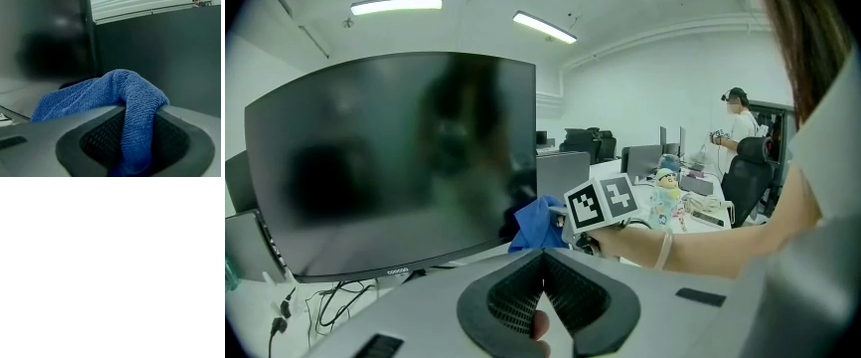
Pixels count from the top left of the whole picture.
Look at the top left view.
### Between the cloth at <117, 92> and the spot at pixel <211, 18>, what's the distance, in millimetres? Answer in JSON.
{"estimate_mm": 189}

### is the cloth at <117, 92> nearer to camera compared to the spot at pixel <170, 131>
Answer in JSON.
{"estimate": false}

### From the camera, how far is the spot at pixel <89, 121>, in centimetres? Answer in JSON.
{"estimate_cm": 8.3}

